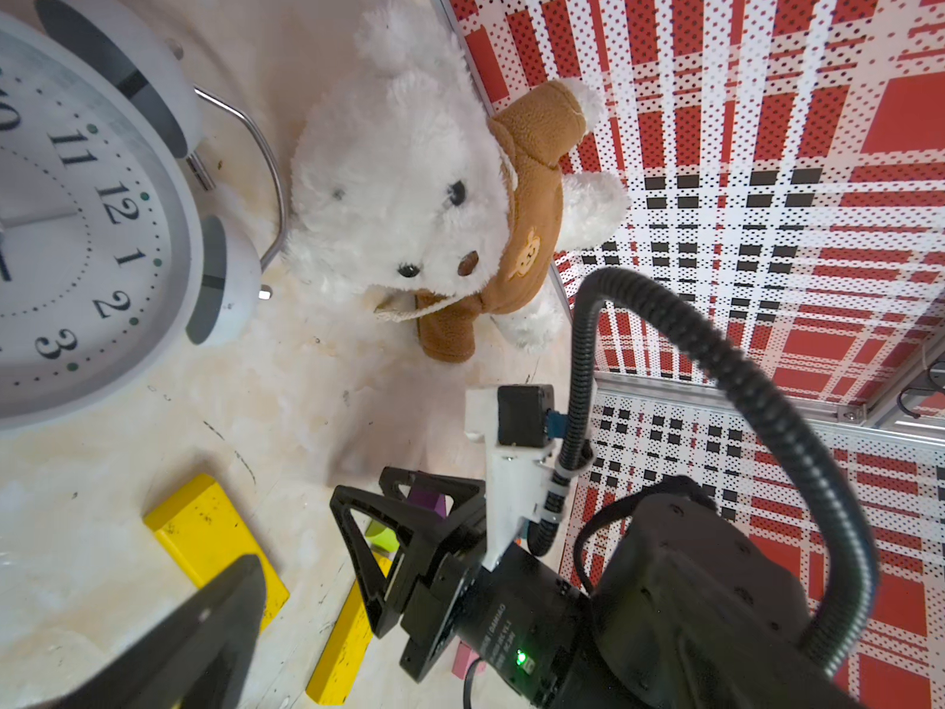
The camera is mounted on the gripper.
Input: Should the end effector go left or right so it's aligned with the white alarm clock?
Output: Going by the photo, left.
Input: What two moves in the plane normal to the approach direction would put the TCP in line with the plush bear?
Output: 1.0 cm to the left and 6.0 cm up to line up with the plush bear.
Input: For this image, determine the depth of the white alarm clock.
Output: Close to 11.3 cm.
